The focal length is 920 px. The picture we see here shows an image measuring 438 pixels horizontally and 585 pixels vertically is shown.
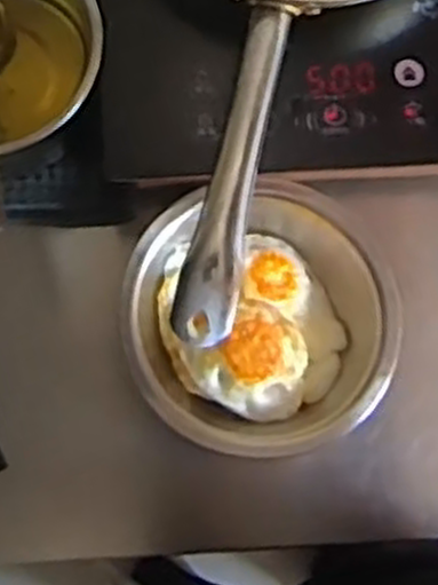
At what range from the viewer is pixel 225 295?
568mm

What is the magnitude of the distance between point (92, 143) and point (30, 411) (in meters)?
0.221

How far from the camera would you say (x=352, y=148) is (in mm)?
652

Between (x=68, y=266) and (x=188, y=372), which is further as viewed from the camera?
(x=68, y=266)

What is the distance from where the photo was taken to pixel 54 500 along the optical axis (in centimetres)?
71.5

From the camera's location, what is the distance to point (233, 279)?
571mm

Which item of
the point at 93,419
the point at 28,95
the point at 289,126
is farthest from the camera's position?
the point at 93,419

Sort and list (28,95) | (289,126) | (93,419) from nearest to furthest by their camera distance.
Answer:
(289,126), (28,95), (93,419)

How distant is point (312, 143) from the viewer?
647 millimetres

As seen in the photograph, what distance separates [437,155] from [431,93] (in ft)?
0.153

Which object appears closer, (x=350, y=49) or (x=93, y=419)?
(x=350, y=49)

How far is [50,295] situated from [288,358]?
25.8cm

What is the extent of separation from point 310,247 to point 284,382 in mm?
112

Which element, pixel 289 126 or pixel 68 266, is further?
pixel 68 266

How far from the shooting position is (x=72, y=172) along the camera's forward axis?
72.7cm

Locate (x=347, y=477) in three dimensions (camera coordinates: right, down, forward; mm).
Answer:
(93, 135, 712)

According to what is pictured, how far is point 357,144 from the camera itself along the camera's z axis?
2.142 ft

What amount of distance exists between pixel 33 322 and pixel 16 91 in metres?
0.207

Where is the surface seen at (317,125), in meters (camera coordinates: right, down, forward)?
(0.070, -0.119, 0.652)

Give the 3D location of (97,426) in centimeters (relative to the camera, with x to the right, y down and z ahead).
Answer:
(-10.4, 11.2, 79.1)

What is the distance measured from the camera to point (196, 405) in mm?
685

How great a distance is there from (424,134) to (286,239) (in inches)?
5.22

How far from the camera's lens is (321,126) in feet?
2.143
